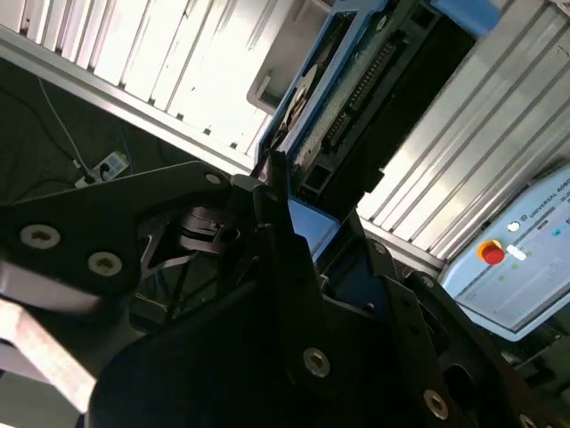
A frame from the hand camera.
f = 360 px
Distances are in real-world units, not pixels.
Report the point-to-point distance between the spot at (330, 270) and the spot at (244, 118).
=> 37.7 cm
Find the distance between the spot at (502, 226) and the spot at (187, 19).
=> 51.8 cm
Which object lies further away from the lens, the spot at (510, 72) or the spot at (373, 318)?
=> the spot at (510, 72)
farther from camera: the spot at (502, 226) than the spot at (330, 270)? Yes or no?
=> yes
Tell me the distance from the camera to the spot at (338, 144).
=> 11.8 cm
Where along the depth axis is the spot at (244, 118), counting from the camera?
=> 47.4 cm
